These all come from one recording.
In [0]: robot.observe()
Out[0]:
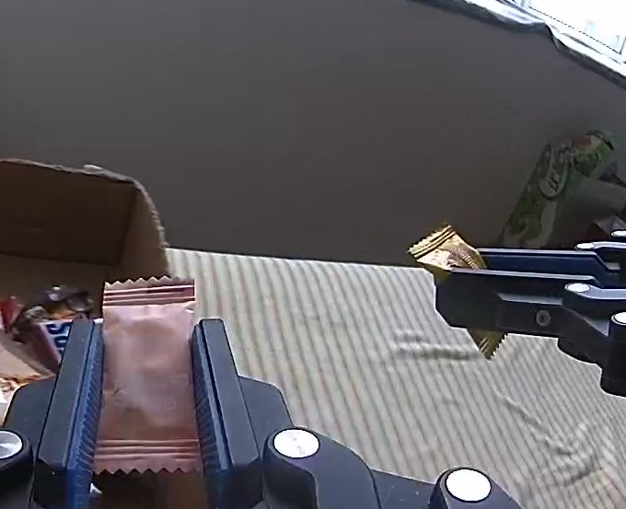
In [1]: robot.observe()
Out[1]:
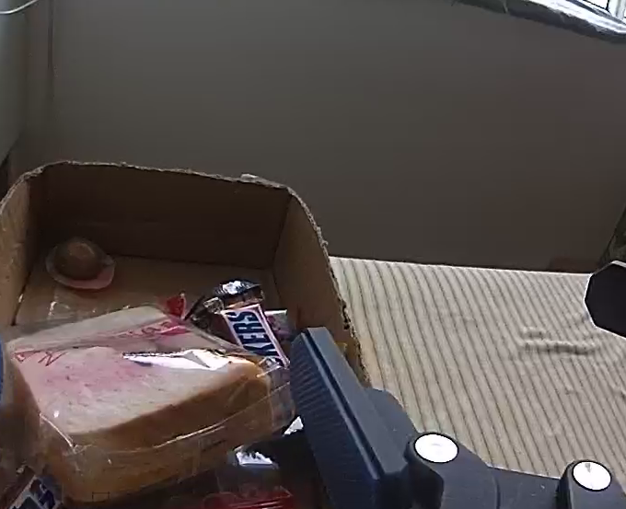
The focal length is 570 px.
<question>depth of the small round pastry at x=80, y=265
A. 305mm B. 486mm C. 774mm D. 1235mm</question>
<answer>A.</answer>
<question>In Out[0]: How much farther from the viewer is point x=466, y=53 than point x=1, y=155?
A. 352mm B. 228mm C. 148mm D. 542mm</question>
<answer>C.</answer>
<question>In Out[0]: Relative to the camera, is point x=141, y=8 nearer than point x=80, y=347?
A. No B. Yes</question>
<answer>A.</answer>
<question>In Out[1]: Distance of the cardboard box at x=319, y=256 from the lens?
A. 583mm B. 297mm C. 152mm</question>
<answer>B.</answer>
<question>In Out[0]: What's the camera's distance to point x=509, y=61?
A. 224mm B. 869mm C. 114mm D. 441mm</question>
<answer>B.</answer>
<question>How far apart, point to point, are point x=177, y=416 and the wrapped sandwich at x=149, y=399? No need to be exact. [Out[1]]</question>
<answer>11mm.</answer>
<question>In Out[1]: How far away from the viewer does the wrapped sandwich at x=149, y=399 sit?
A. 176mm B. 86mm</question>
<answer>A.</answer>
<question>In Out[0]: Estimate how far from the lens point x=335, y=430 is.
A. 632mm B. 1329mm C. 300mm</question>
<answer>C.</answer>
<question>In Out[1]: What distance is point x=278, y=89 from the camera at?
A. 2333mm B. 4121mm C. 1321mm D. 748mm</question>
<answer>D.</answer>
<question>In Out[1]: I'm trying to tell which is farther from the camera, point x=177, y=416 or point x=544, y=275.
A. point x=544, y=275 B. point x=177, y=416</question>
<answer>A.</answer>
